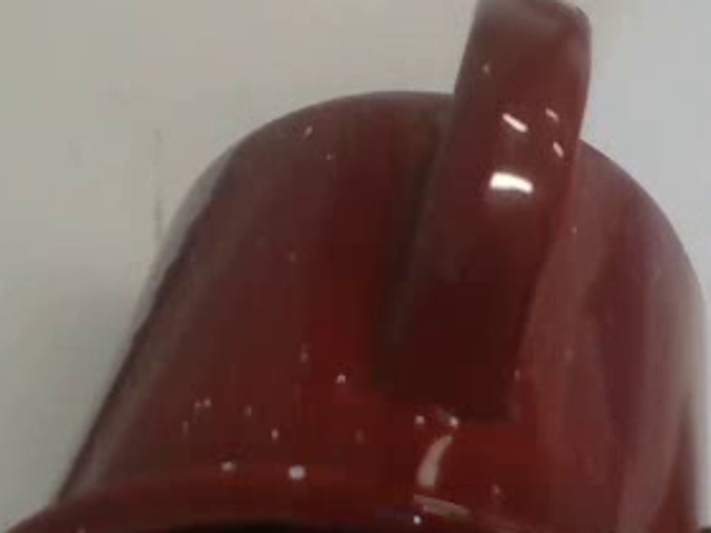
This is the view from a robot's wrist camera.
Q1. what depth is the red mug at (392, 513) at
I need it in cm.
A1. Approximately 13.2 centimetres.

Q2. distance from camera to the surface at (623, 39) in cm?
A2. Approximately 39.3 centimetres.

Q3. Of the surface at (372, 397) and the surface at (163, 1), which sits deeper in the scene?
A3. The surface at (163, 1).

